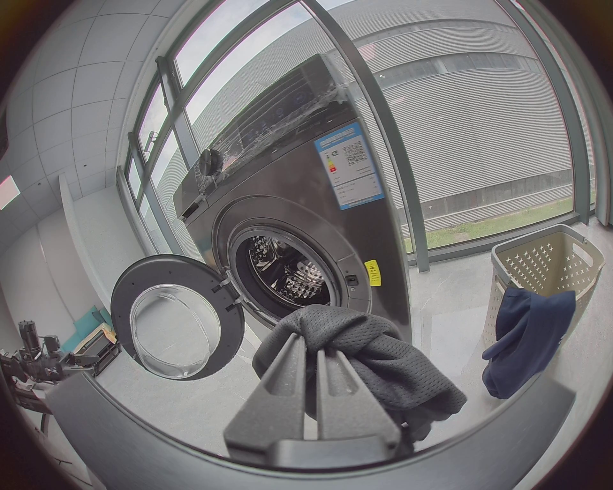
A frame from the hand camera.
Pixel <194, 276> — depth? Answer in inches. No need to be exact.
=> Roughly 17in.
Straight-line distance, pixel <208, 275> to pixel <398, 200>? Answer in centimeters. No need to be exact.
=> Roughly 96cm.
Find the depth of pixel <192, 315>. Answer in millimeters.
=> Roughly 399mm.
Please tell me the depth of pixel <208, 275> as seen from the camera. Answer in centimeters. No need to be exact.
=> Roughly 45cm.
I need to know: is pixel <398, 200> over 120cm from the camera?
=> Nope.
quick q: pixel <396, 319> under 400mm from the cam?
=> Yep.
